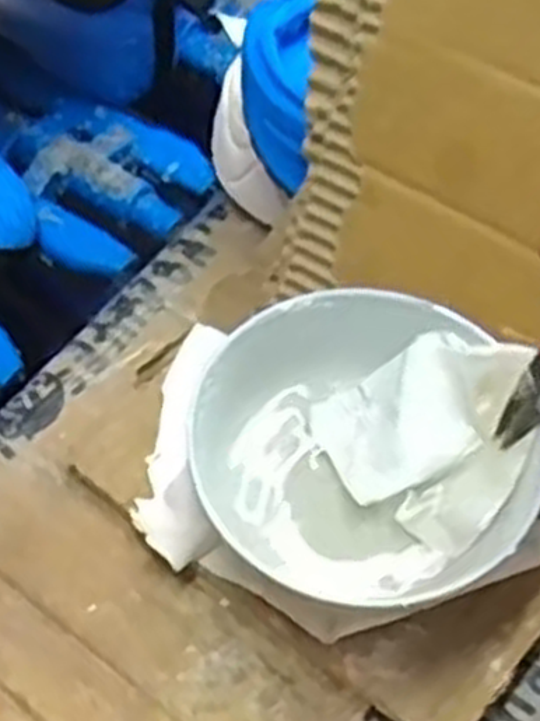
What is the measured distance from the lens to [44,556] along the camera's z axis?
377 mm

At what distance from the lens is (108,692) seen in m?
0.35

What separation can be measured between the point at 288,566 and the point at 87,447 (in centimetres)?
10.8

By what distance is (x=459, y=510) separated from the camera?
356 millimetres

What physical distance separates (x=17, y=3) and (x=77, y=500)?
279mm

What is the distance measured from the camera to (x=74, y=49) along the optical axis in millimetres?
543

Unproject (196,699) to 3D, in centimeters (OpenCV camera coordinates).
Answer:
(-2.4, 11.4, 35.2)

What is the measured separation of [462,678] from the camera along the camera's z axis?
35.1cm

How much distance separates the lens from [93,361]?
16.76 inches

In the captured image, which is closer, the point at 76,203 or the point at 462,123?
the point at 462,123

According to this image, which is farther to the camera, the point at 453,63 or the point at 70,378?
the point at 70,378

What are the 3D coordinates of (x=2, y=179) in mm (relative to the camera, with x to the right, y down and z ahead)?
(-124, -83, 495)

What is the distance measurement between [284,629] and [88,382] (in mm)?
127

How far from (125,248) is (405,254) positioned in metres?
0.17

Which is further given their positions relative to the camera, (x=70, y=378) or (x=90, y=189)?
(x=90, y=189)

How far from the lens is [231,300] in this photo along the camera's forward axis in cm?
41.2

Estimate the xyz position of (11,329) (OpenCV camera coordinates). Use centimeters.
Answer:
(-11.8, -1.4, 48.5)

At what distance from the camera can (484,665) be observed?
1.161 feet

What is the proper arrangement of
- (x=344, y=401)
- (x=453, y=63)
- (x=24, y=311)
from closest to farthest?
(x=453, y=63) < (x=344, y=401) < (x=24, y=311)

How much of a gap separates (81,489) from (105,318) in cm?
8.1

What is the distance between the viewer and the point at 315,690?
353 mm

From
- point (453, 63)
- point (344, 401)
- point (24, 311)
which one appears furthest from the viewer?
point (24, 311)

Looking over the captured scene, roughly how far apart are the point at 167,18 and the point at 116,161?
7.0 centimetres
